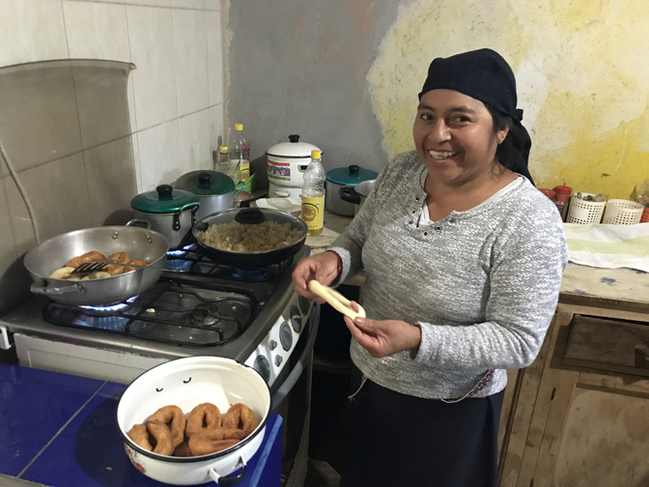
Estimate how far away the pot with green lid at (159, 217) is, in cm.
128.4
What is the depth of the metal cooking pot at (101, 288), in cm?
107.2
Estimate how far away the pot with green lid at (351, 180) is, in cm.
187.6
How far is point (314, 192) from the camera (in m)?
1.646
